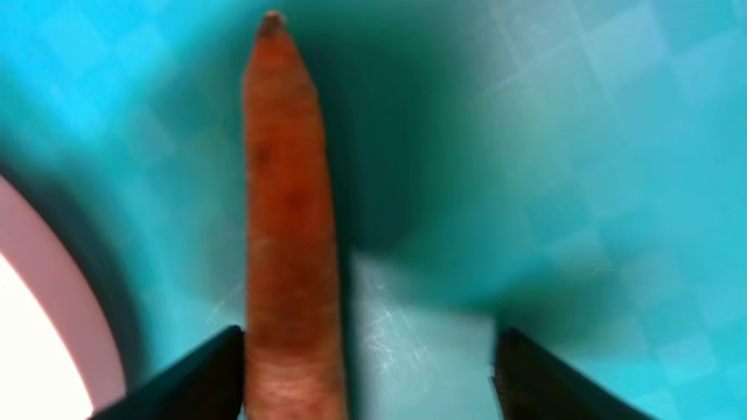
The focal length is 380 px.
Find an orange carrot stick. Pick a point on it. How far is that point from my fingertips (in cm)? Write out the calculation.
Where the fingertips would meet: pixel (369, 347), depth: about 9.5 cm
Orange carrot stick: pixel (294, 384), depth: about 7.7 cm
Forward = object depth - fingertip depth = 7.7 - 9.5 = -1.8 cm
Right of the fingertips: about -1.5 cm
Down from the fingertips: about 0.1 cm
Distance = sqrt(forward^2 + right^2 + down^2) = sqrt((-1.8)^2 + (-1.5)^2 + 0.1^2) = 2.3 cm
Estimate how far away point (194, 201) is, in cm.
9.5
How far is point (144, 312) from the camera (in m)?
0.107
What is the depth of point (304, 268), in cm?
7.5
